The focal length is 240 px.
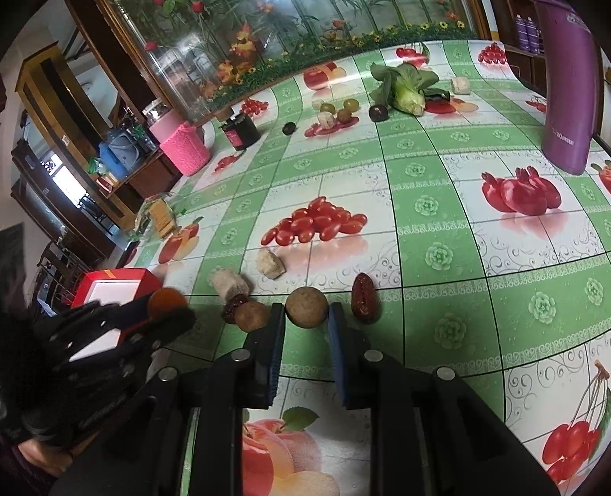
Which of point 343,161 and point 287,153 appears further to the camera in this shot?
point 287,153

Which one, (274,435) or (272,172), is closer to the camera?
(274,435)

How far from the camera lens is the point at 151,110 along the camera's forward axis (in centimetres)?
34.3

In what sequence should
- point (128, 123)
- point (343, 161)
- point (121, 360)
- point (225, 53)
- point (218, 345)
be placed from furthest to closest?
point (128, 123) → point (225, 53) → point (343, 161) → point (218, 345) → point (121, 360)

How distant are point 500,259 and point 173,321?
0.219m

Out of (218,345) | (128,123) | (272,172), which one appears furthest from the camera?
(128,123)

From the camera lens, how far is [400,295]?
0.138 meters

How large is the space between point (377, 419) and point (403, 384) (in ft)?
0.053

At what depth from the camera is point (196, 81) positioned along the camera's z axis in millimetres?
1024

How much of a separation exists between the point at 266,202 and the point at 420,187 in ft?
0.522

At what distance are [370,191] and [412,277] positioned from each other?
0.092 m

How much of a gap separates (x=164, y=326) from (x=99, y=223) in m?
4.666

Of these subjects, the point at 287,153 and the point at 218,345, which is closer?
the point at 218,345

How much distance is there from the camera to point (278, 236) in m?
0.213

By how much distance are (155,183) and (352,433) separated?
1702 millimetres

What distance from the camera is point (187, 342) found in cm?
18.0

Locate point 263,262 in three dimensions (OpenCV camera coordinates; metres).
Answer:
(-0.031, 0.010, 0.175)

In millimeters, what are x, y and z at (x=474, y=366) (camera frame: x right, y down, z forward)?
(90, 62, 92)

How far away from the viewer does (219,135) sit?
53.6 cm

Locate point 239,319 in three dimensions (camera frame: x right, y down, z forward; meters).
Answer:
(-0.044, 0.047, 0.150)

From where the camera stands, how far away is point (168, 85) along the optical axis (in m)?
1.008

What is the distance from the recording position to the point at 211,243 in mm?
254

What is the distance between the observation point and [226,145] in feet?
1.579
